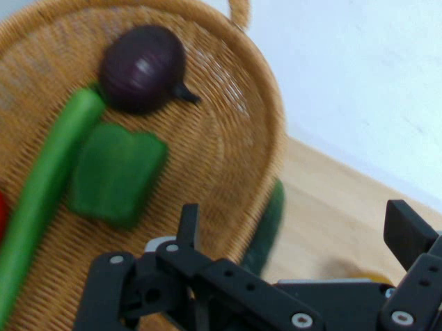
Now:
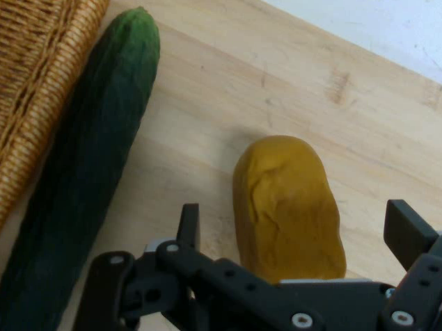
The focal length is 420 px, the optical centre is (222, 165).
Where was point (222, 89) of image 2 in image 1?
[321, 227]
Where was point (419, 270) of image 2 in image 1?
on the gripper
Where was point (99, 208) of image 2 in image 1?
hidden
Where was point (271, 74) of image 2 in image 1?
[356, 218]
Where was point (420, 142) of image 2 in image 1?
out of view
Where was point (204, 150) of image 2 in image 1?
[309, 271]
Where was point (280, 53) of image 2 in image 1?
[362, 203]
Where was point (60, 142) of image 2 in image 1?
hidden
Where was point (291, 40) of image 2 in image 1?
[370, 195]
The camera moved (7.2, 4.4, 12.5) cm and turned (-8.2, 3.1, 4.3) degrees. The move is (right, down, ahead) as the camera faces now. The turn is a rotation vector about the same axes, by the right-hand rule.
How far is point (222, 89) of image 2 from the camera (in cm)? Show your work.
Same point in image 1: (321, 227)
Lens distortion: small
With the camera's turn undone = (321, 227) rotated by (8.2, -3.1, -4.3) degrees = (298, 160)
Parallax in x = 298 - 222 = 76 px
Pixels from centre = 298 - 222 = 76 px
Depth = (focal length × move right - pixels from centre × move ahead) / parallax = (420 × 7.2 - 76 × 12.5) / 76 = (3024 - 950) / 76 = 2074 / 76 = 27.3 cm
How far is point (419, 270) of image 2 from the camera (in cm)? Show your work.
Same point in image 1: it moves with the camera, so can't triangulate
Depth ≈ 11.2 cm
